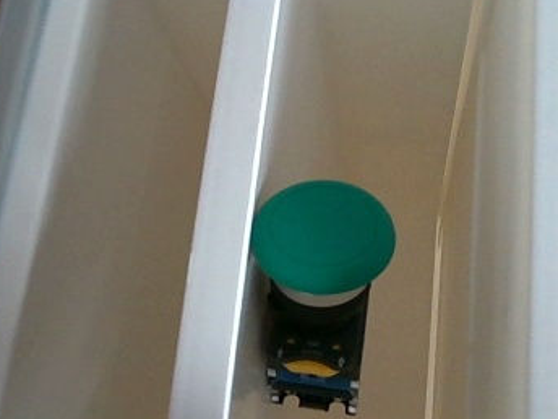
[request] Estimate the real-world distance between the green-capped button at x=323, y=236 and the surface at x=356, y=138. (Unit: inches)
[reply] 7.4 in
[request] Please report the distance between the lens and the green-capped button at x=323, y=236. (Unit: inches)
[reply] 6.5 in
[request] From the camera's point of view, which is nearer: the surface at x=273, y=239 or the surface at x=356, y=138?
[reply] the surface at x=273, y=239
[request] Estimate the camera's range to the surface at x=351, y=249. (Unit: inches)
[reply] 6.5 in
